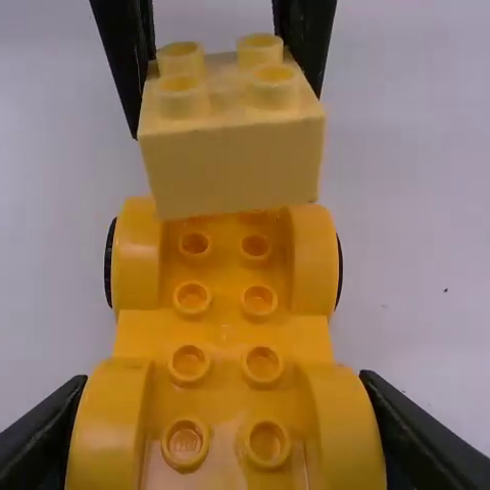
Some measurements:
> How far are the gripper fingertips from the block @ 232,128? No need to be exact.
61 mm
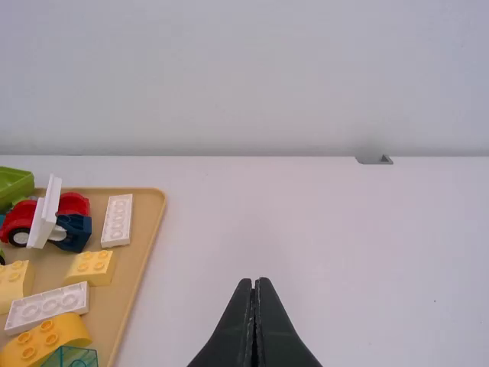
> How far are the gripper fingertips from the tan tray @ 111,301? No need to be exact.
260 mm
